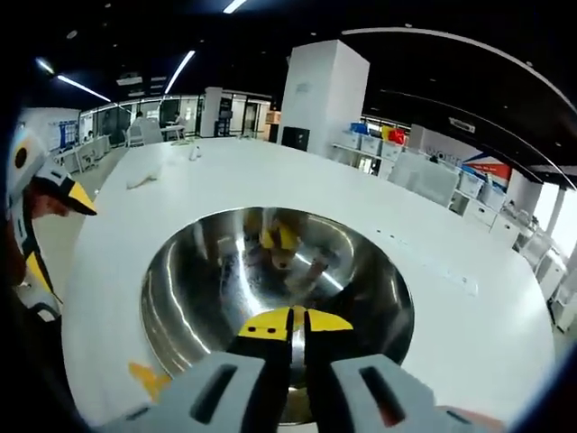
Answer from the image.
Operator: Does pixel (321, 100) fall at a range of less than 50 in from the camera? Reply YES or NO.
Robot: NO
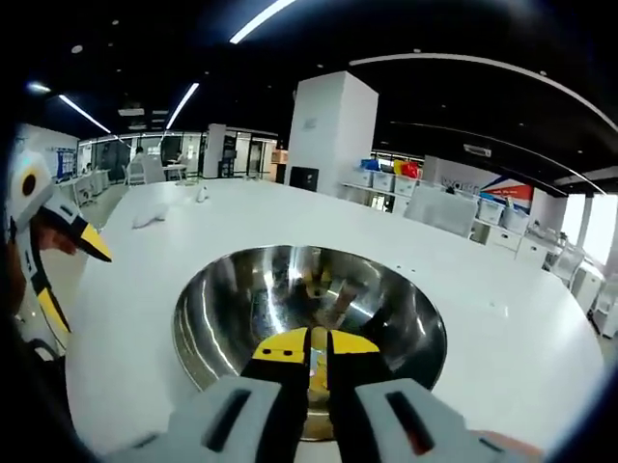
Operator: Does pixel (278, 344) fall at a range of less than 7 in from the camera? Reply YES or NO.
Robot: YES
